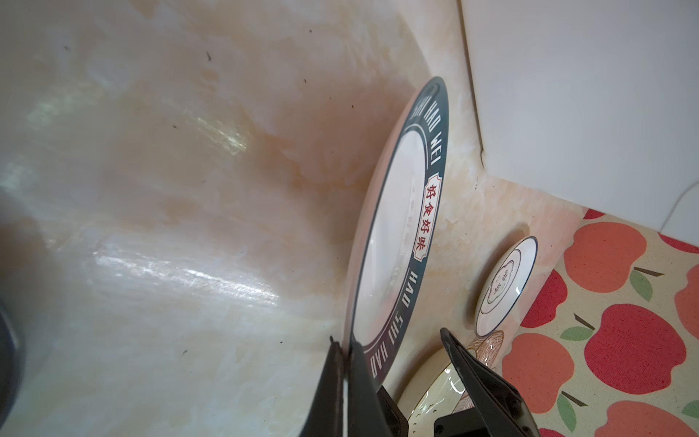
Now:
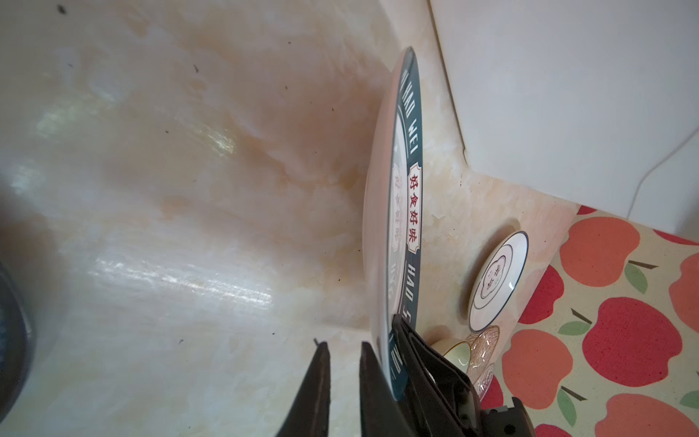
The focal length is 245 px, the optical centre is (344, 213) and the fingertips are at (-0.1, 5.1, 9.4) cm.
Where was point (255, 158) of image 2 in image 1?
[268, 157]
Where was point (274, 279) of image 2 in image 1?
[284, 286]
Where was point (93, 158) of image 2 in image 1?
[91, 154]
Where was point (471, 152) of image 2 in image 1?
[489, 154]
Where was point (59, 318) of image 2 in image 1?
[53, 330]
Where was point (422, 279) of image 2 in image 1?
[429, 285]
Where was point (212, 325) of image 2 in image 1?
[218, 334]
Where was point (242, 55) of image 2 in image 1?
[259, 43]
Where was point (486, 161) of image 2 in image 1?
[505, 166]
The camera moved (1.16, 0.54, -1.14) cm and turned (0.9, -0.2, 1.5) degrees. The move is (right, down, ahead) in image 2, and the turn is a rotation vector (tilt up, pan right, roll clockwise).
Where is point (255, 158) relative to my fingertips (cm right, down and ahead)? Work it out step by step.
Match in image 1: (268, 157)
Lens distortion: small
Corrected for the turn = (268, 157) rotated by (-0.9, 0.2, -1.5) degrees = (268, 163)
Shift in x = 268 − 255 = 13 px
Pixels from centre = 268 − 344 = -76 px
Depth = (focal length × move right − pixels from centre × move ahead) / shift = (245 × 1.16 − (-76) × (-1.14)) / 13 = (284.2 − 86.64) / 13 = 197.56 / 13 = 15.2 cm
Right of the camera ≈ -5.5 cm
Down from the camera ≈ -3.2 cm
From the fingertips = (right, down, depth) − fingertips = (-5.5, -3.2, 15.2) − (-0.1, 5.1, 9.4) = (-5.4, -8.3, 5.8) cm
Between the fingers? no
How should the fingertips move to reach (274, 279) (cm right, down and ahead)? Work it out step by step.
Match in image 1: (284, 286)
Lens distortion: small
Corrected for the turn = (284, 286) rotated by (-0.9, 0.2, -1.5) degrees = (287, 292)
Shift in x = 287 − 274 = 13 px
Pixels from centre = 287 − 344 = -57 px
Depth = (focal length × move right − pixels from centre × move ahead) / shift = (245 × 1.16 − (-57) × (-1.14)) / 13 = (284.2 − 64.98) / 13 = 219.22 / 13 = 16.9 cm
Right of the camera ≈ -4.8 cm
Down from the camera ≈ 4.2 cm
From the fingertips = (right, down, depth) − fingertips = (-4.8, 4.2, 16.9) − (-0.1, 5.1, 9.4) = (-4.7, -0.9, 7.5) cm
Between the fingers? no
